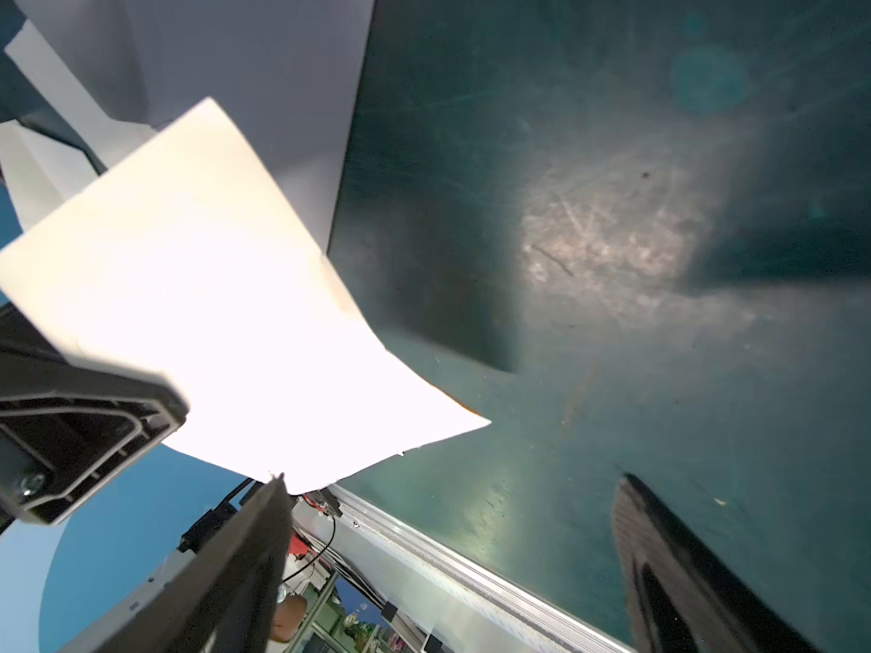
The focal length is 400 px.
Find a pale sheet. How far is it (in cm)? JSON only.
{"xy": [177, 279], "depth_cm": 11.1}
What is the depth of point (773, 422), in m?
0.112
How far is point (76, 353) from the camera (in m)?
0.122
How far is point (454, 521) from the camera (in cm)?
31.2
